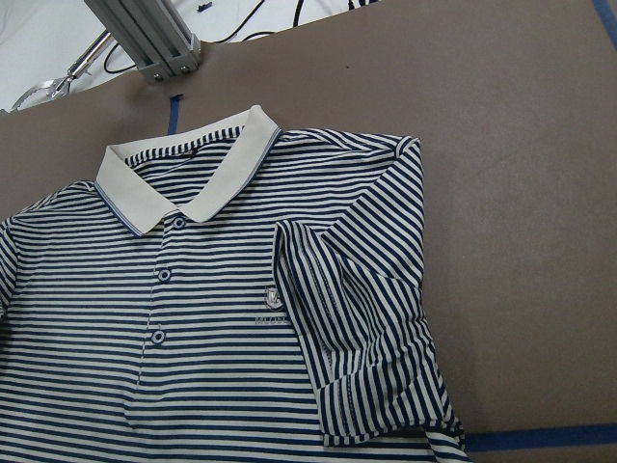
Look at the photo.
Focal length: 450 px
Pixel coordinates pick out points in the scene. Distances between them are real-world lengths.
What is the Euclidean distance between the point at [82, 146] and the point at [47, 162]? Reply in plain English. roughly 4.5 centimetres
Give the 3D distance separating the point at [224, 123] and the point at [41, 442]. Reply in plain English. approx 30.5 centimetres
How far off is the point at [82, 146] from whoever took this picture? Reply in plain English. 48.6 centimetres or so.
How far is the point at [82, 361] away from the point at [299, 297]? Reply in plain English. I get 18.8 centimetres.
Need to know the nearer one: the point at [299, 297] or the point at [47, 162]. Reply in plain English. The point at [299, 297] is closest.
